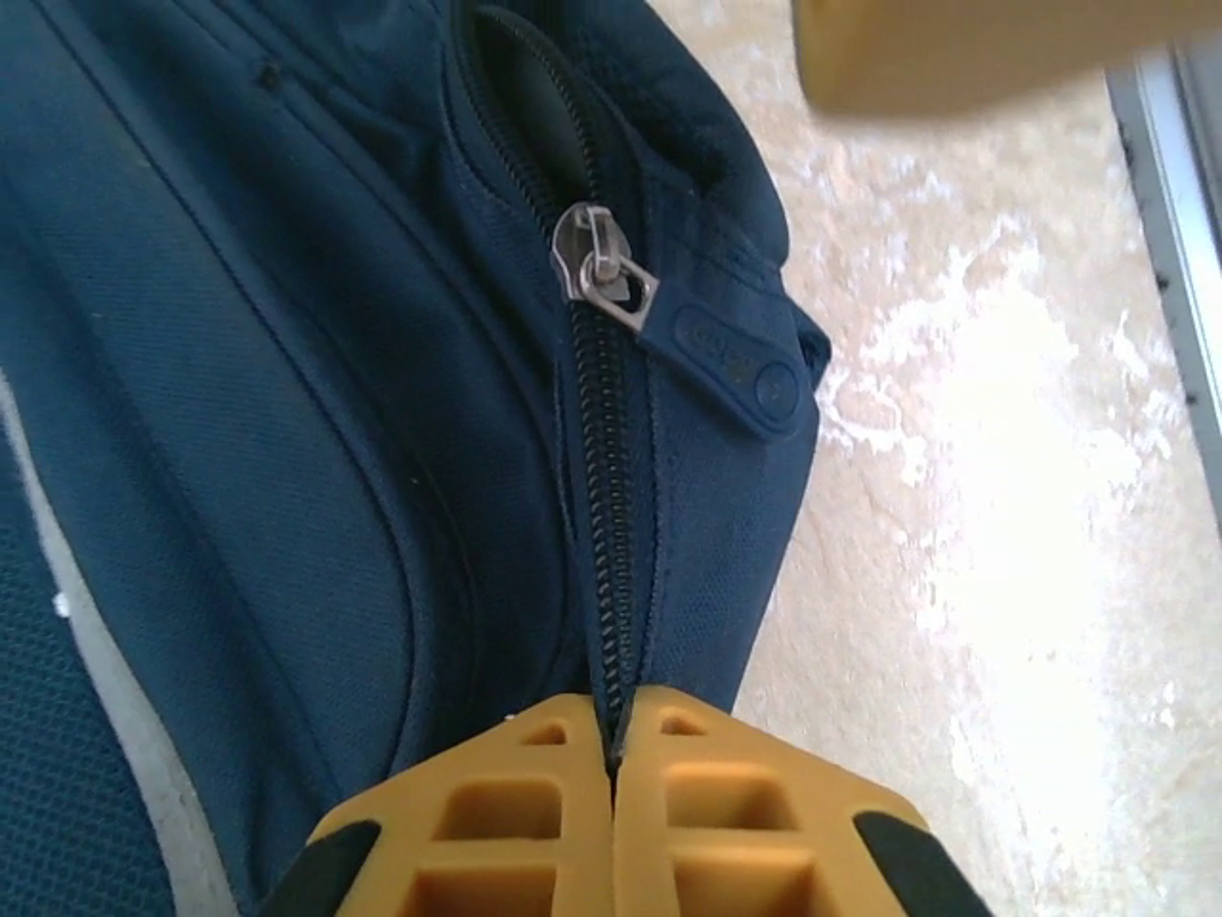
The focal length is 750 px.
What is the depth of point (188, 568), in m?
0.109
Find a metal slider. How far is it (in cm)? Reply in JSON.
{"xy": [608, 258], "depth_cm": 8.7}
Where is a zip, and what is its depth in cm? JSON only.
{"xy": [611, 518], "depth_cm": 8.5}
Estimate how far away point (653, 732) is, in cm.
7.8
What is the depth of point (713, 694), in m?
0.105
